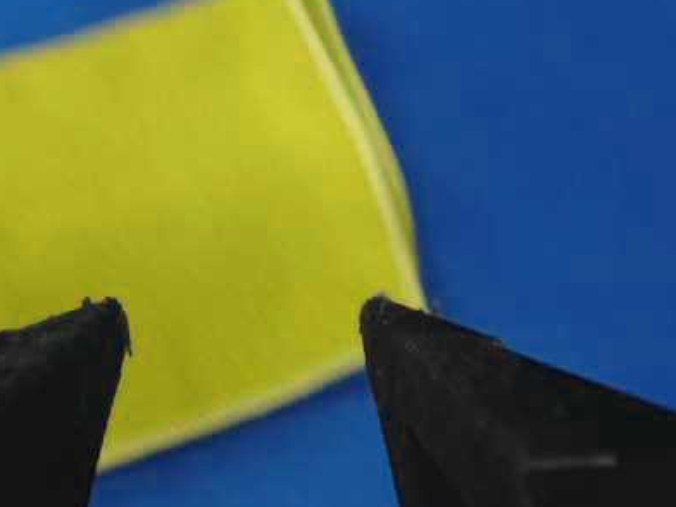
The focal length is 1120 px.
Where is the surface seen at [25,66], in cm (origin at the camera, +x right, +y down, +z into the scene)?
(-10.2, -6.1, 36.3)

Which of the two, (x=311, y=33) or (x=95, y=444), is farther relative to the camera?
(x=311, y=33)

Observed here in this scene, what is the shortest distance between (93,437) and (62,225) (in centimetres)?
21.6

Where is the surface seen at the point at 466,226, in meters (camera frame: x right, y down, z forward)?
(0.040, -0.008, 0.358)

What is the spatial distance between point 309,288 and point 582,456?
0.25 metres

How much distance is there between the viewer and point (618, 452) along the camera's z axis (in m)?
0.09

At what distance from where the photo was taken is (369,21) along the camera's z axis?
1.284ft

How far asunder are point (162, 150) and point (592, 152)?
0.461 feet

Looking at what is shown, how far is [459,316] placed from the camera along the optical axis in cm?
34.4

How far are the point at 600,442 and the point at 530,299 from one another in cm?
26.0

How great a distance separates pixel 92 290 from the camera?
33.2 centimetres

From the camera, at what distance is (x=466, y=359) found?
11.8 centimetres

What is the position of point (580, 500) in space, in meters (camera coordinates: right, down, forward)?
(0.017, 0.018, 0.081)

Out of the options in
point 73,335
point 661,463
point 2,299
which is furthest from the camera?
point 2,299

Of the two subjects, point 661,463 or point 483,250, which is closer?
point 661,463

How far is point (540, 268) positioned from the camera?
0.35 metres

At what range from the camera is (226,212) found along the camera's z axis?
0.35 metres

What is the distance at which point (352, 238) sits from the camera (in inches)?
13.70

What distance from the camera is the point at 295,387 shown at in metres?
0.33

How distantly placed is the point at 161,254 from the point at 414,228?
80 millimetres

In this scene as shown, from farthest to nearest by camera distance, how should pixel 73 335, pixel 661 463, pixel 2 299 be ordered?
pixel 2 299 > pixel 73 335 > pixel 661 463

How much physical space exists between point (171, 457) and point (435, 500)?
0.20 meters
